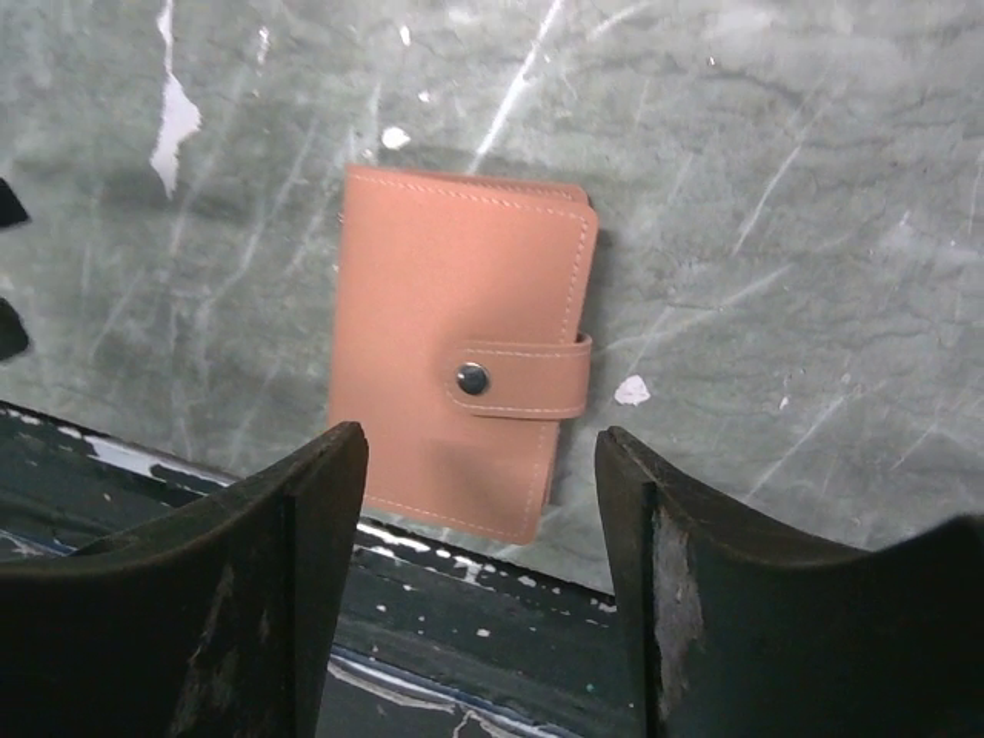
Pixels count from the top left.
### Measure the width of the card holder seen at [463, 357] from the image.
7.9 cm

